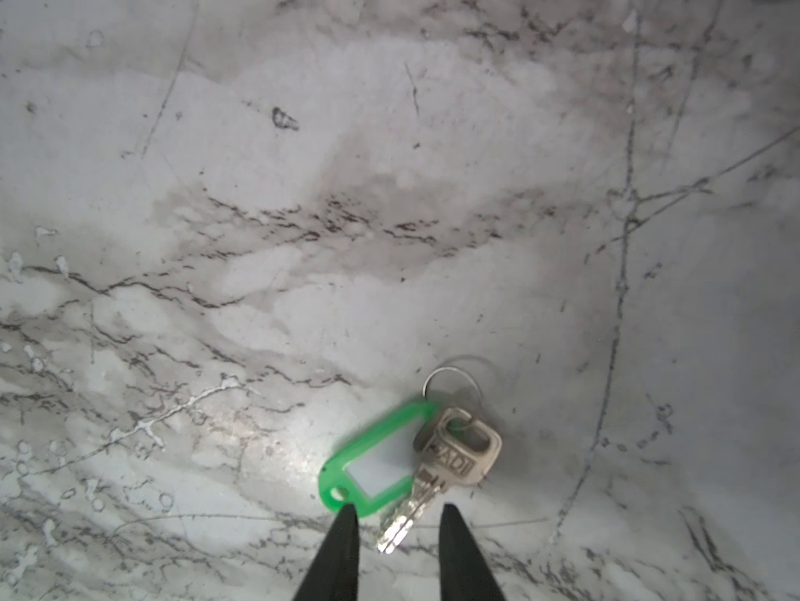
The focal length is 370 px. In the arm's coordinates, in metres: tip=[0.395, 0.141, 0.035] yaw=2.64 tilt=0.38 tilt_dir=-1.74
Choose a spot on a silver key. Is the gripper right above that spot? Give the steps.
Silver key: at (455, 463)
Going straight down, the gripper lands at: (404, 481)
Gap right in the image: about 0.016 m
Gap up in the image: about 0.006 m
Image right, in the arm's axes = (cos(yaw), sin(yaw)) = (cos(2.64), sin(2.64)) = (-0.877, 0.481)
Image up, in the arm's axes = (-sin(yaw), cos(yaw)) = (-0.481, -0.877)
Move = gap right * image right + gap up * image up = 0.016 * (-0.877, 0.481) + 0.006 * (-0.481, -0.877) = (-0.017, 0.002) m
Target = tip + move = (0.395, 0.141) + (-0.017, 0.002) = (0.378, 0.143) m
Length of the move = sqrt((-0.017)^2 + 0.002^2) = 0.017 m
Lined up (within 0.02 m)? 0.017 < 0.02, so yes
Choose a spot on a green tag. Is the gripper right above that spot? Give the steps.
Green tag: at (367, 474)
Going straight down, the gripper lands at: (404, 481)
Gap right in the image: about -0.012 m
Gap up in the image: about 0.001 m
Image right, in the arm's axes = (cos(yaw), sin(yaw)) = (cos(2.64), sin(2.64)) = (-0.877, 0.481)
Image up, in the arm's axes = (-sin(yaw), cos(yaw)) = (-0.481, -0.877)
Move = gap right * image right + gap up * image up = -0.012 * (-0.877, 0.481) + 0.001 * (-0.481, -0.877) = (0.010, -0.007) m
Target = tip + move = (0.395, 0.141) + (0.010, -0.007) = (0.405, 0.134) m
Length of the move = sqrt(0.010^2 + (-0.007)^2) = 0.012 m
Lined up (within 0.02 m)? 0.012 < 0.02, so yes
